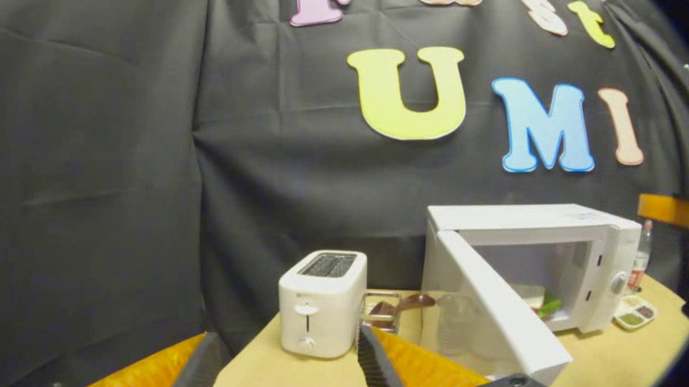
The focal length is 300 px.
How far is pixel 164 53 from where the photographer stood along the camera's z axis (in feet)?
2.213

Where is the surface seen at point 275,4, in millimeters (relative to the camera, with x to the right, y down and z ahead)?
(-213, -814, 874)

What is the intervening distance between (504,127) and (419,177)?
329 millimetres

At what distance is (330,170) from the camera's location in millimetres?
822

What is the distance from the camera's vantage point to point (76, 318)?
37.2 centimetres

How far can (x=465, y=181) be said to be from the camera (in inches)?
31.27

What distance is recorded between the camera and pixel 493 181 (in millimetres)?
786

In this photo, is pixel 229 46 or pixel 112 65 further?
pixel 229 46

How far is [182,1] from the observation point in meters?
0.718

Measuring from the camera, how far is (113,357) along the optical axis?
1.417 feet

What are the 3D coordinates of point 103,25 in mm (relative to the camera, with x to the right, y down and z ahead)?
(-580, -517, 444)

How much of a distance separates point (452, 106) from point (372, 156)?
0.298 meters

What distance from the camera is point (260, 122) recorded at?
2.730ft

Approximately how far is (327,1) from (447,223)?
94.4 centimetres

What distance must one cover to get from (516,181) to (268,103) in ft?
2.607

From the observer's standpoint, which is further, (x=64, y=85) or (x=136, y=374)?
(x=64, y=85)

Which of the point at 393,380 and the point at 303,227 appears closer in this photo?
the point at 393,380
